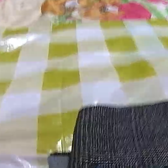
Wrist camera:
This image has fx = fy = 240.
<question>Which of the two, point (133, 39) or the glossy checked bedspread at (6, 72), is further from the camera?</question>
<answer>Farther: point (133, 39)</answer>
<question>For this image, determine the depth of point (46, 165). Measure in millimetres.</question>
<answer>Maybe 231 millimetres.</answer>
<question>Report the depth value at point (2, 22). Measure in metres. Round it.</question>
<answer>Maybe 0.67 metres.</answer>
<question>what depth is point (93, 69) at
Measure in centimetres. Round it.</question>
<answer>38 centimetres from the camera.</answer>
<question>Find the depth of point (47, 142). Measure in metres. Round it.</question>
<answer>I'd say 0.26 metres.</answer>
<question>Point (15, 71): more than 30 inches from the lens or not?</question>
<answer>no</answer>
